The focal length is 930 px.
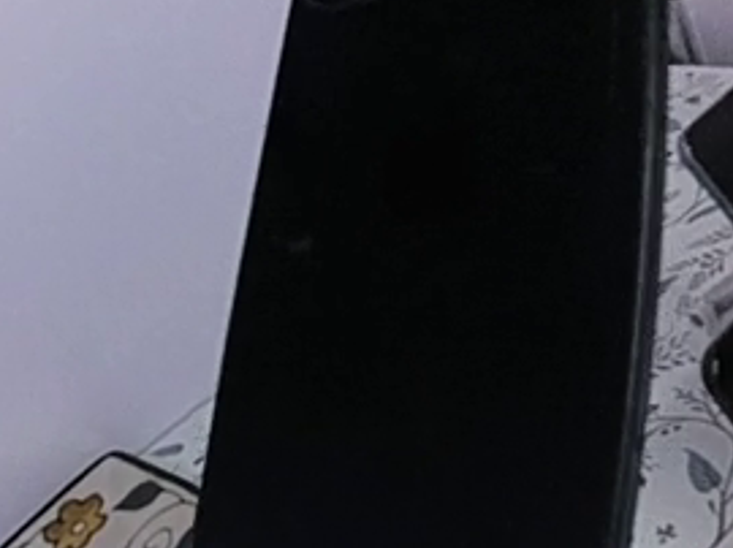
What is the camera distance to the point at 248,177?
65.7 centimetres

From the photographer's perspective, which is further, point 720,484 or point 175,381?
point 175,381

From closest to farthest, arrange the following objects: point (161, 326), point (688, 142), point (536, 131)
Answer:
point (536, 131) → point (688, 142) → point (161, 326)

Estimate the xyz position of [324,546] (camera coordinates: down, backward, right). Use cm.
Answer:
(4.0, -13.1, -0.6)

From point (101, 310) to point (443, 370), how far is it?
523 mm

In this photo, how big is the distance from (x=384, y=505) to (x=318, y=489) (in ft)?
0.038

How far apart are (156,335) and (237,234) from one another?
93 millimetres

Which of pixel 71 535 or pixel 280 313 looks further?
pixel 71 535

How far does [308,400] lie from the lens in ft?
0.460

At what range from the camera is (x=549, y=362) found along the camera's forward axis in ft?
0.398

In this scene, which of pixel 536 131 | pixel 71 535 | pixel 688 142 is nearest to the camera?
pixel 536 131

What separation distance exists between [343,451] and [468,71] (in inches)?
2.41

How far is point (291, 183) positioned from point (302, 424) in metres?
0.041

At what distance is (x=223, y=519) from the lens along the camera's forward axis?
0.143 meters

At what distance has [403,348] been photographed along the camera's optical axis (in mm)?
134

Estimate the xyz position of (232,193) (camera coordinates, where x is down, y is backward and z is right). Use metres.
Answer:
(-0.057, -0.653, -0.095)

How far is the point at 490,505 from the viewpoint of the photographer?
119 mm

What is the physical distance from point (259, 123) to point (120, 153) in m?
0.105

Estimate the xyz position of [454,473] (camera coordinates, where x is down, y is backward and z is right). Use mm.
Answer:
(27, -123, 12)

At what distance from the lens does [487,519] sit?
0.119m

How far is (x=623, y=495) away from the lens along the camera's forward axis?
0.111 meters

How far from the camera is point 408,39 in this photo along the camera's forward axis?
0.150 m
